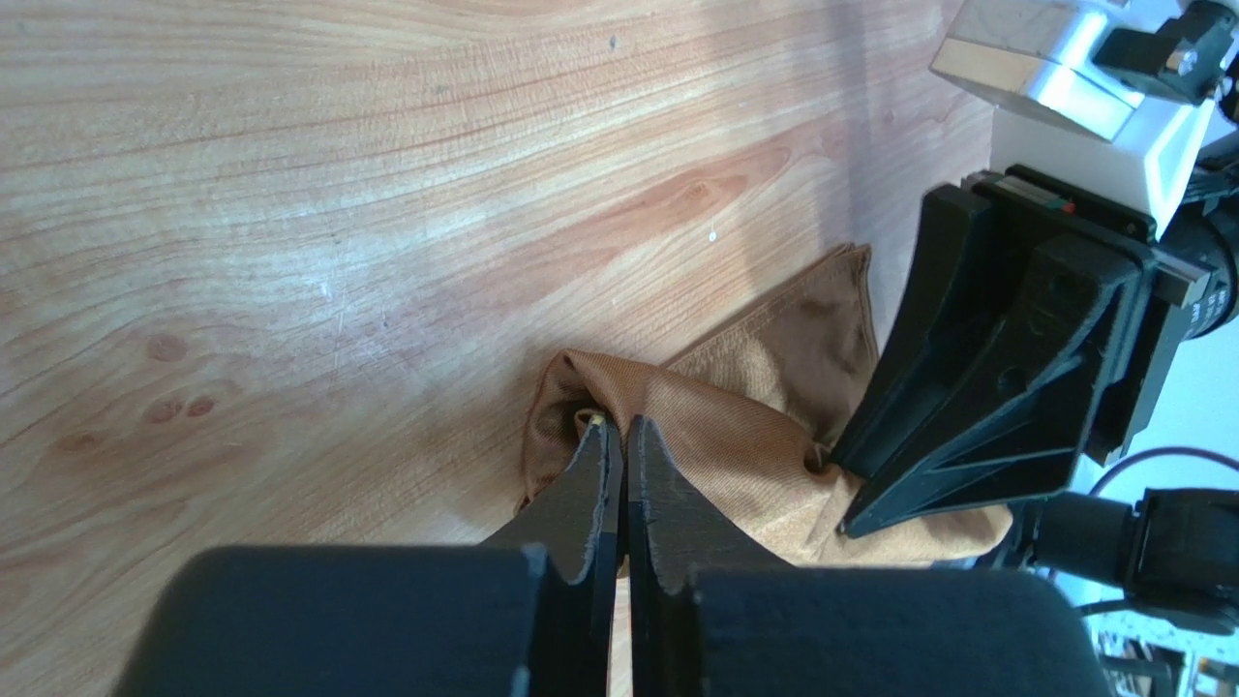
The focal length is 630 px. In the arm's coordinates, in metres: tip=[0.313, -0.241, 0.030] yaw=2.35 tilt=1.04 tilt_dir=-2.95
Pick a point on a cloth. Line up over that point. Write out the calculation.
Cloth: pixel (750, 403)
Spot straight below the gripper: (573, 422)
Offset right in the picture ≈ 0.071 m
Offset up in the picture ≈ -0.002 m
Picture right, in the arm's axes = (cos(yaw), sin(yaw)) = (cos(2.35), sin(2.35)) = (-0.703, 0.711)
Picture up, in the arm's axes = (-sin(yaw), cos(yaw)) = (-0.711, -0.703)
Move = offset right × picture right + offset up × picture up = 0.071 × (-0.703, 0.711) + (-0.002) × (-0.711, -0.703) = (-0.048, 0.052) m
Goal = tip + move = (0.313, -0.241) + (-0.048, 0.052) = (0.265, -0.189) m
Distance to move = √((-0.048)² + 0.052²) = 0.071 m
Already lined up (within 0.02 m)? 0.071 ≥ 0.02, so no
